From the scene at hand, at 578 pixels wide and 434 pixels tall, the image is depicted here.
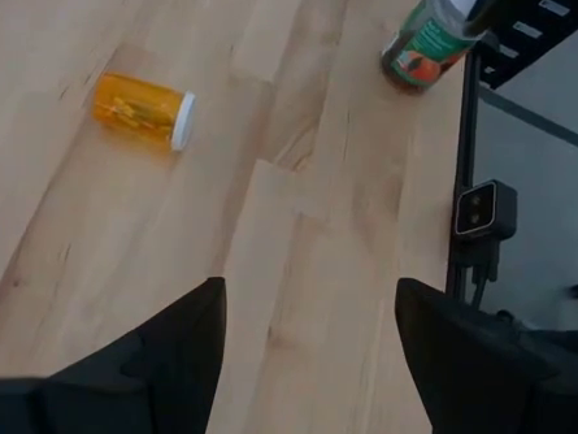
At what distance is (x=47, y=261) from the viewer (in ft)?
0.925

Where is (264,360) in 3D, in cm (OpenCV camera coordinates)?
(-1.8, 10.6, 30.8)

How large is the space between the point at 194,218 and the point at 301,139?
124mm

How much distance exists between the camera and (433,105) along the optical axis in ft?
1.475

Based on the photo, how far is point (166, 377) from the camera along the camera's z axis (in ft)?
0.201

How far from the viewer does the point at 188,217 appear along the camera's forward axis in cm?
32.4

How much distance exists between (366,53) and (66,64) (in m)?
0.285

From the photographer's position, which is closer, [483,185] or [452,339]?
[452,339]

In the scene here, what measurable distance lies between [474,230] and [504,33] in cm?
46.8

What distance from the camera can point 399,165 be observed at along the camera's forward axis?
409mm

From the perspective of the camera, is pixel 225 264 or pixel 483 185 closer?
pixel 225 264

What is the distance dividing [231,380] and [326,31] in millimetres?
345

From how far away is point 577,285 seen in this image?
157.9 cm

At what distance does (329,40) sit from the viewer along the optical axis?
1.415ft

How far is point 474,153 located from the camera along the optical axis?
1.458ft

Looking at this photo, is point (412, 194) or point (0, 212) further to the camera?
point (412, 194)

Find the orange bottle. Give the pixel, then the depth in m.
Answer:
(142, 111), 0.301 m

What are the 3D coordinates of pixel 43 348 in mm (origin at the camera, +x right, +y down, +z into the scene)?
(-159, 85, 265)
